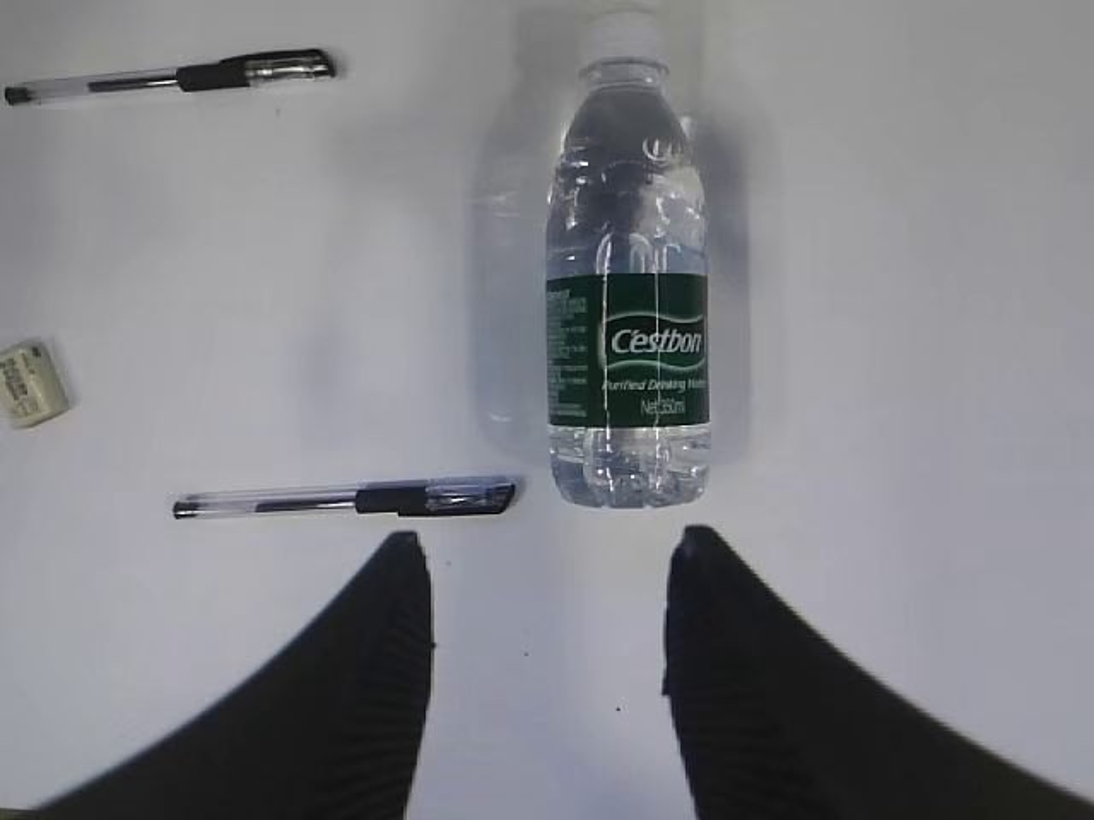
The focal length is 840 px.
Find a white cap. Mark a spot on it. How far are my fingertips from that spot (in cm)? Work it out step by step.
Where the fingertips would meet: pixel (542, 553), depth ≈ 12.1 cm
White cap: pixel (621, 29), depth ≈ 29.8 cm
Forward = object depth − fingertip depth = 29.8 − 12.1 = 17.7 cm
Right of the fingertips ≈ 2.6 cm
Down from the fingertips ≈ -14.8 cm
Total distance = √(forward² + right² + down²) = √(17.7² + 2.6² + (-14.8)²) = 23.2 cm
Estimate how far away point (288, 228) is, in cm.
36.3
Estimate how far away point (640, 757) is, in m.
0.35
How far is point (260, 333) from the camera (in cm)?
36.7
